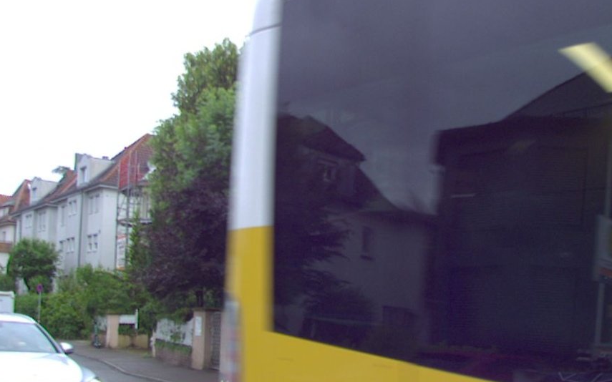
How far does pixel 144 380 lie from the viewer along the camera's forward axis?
630 inches

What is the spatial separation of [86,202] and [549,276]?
180 ft

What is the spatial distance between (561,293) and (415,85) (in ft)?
2.75

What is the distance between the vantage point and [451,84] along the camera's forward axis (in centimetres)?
252

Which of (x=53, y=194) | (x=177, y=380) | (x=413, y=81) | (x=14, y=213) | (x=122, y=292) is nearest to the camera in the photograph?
(x=413, y=81)

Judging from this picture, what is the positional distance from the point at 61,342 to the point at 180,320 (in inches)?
565

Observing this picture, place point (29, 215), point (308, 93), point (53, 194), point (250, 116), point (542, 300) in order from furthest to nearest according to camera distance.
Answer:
point (29, 215) → point (53, 194) → point (250, 116) → point (308, 93) → point (542, 300)

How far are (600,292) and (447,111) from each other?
798mm

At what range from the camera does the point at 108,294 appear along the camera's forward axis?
33.9 meters

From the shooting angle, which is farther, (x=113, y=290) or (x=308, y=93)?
(x=113, y=290)

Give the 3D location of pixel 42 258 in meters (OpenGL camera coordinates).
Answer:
(-19.36, -4.91, -53.27)

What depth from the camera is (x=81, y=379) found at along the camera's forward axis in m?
7.85

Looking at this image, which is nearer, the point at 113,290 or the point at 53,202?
the point at 113,290

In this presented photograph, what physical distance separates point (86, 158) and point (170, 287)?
1398 inches

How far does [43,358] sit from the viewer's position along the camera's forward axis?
25.7 ft

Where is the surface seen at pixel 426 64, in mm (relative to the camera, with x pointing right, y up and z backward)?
(407, 406, -2438)

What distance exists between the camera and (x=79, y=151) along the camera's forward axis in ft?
225

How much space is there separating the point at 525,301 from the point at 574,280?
0.18 m

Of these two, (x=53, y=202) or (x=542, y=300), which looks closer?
(x=542, y=300)

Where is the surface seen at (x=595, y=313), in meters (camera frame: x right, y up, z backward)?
(0.96, -0.39, -2.29)

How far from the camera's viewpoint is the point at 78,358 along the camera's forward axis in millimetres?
8295

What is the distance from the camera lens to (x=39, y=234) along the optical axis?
210ft

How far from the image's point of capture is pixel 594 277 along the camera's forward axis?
7.31 ft
